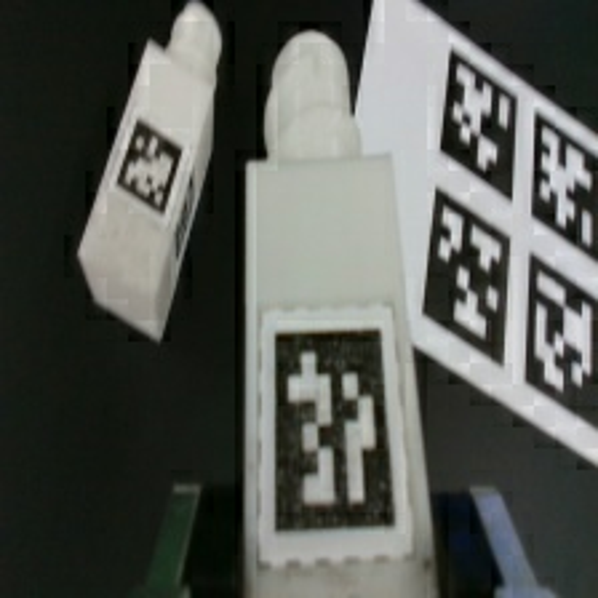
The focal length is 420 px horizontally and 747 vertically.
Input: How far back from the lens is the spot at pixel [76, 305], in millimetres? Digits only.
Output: 185
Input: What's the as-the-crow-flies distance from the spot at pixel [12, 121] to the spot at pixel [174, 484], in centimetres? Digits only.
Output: 12.2
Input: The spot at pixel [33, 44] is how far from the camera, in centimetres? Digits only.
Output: 20.6
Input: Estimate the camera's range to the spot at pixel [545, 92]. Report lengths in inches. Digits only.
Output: 11.1
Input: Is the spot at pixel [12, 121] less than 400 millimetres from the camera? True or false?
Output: True.
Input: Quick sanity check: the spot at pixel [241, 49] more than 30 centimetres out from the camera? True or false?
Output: False.
